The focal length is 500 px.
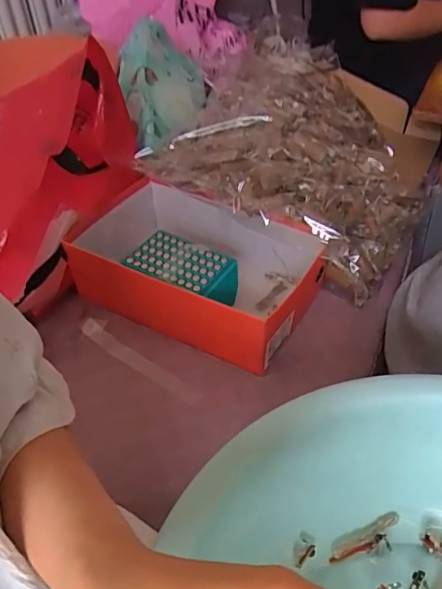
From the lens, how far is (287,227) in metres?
0.670

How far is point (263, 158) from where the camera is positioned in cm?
72.1

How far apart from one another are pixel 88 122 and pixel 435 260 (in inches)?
20.36

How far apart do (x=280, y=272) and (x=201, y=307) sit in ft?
0.643

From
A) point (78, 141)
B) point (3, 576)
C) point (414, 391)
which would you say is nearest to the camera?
point (3, 576)

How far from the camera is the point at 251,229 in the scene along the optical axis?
0.687m

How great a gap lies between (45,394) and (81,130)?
1.741 feet

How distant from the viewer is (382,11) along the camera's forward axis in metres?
0.989

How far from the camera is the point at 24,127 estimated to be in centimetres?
71.9

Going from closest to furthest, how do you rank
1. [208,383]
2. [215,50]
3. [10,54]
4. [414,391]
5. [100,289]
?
[414,391], [208,383], [100,289], [215,50], [10,54]

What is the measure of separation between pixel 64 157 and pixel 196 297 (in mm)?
283

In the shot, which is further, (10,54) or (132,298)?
(10,54)

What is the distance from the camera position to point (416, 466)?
1.211 feet

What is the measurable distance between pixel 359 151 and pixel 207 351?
14.86 inches

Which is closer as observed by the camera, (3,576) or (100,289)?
(3,576)

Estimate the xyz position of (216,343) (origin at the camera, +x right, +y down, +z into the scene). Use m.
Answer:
(-0.005, 0.061, 0.615)

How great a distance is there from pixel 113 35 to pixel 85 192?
0.508 metres

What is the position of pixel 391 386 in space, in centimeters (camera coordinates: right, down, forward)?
(12.4, 6.7, 35.3)

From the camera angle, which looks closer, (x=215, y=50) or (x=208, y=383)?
(x=208, y=383)

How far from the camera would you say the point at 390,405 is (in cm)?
35.3

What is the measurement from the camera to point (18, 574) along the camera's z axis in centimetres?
25.0

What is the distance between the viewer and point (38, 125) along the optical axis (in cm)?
71.4

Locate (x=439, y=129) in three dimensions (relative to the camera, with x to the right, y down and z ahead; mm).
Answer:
(426, -318, 983)
